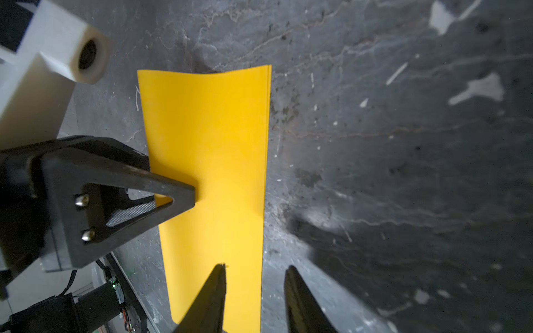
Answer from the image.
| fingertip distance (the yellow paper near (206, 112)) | 9.4 cm. |
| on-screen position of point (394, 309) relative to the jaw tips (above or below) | Below. |
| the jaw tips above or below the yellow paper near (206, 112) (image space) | Below. |
